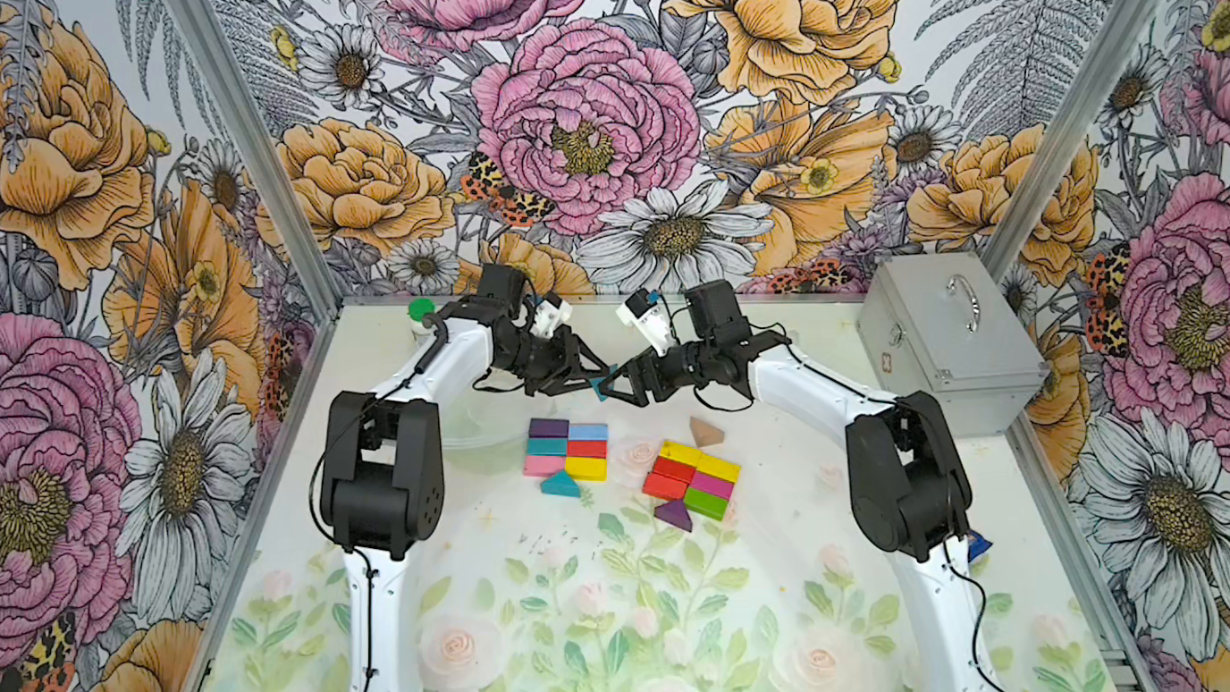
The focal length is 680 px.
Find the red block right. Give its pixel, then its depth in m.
(681, 472), 0.998 m
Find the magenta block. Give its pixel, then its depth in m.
(700, 481), 0.990 m
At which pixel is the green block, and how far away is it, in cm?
(711, 505), 97.6 cm
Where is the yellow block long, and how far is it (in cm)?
(686, 454), 102.4 cm
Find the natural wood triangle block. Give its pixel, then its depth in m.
(705, 434), 1.040 m
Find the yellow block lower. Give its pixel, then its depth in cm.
(585, 468), 99.9 cm
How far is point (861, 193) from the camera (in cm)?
109.6
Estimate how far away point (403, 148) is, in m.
1.039
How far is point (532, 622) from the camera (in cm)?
86.9
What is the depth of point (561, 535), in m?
0.952
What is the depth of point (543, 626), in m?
0.863
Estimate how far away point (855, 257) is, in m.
1.217
